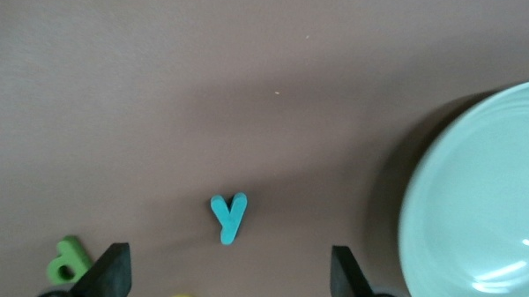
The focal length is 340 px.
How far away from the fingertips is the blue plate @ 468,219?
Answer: about 182 mm
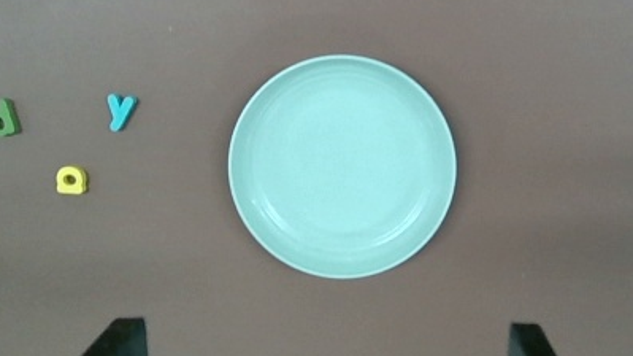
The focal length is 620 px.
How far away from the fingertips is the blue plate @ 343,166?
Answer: about 392 mm
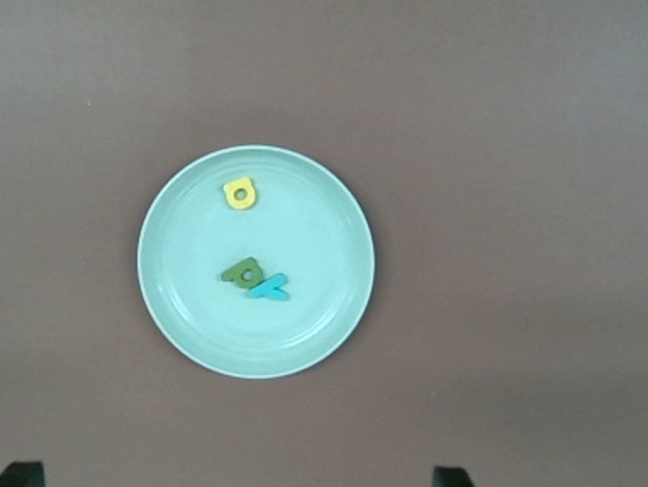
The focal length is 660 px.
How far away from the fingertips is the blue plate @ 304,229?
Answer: about 407 mm
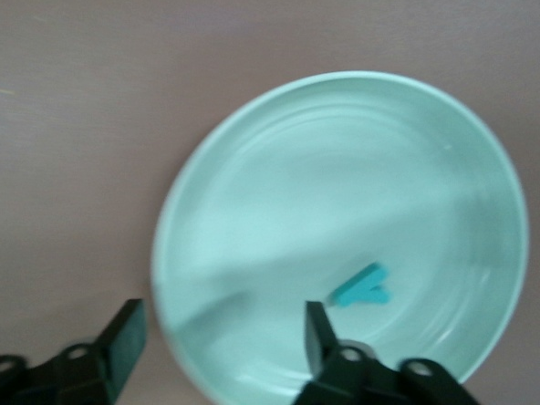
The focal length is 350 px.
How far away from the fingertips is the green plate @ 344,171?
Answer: about 98 mm
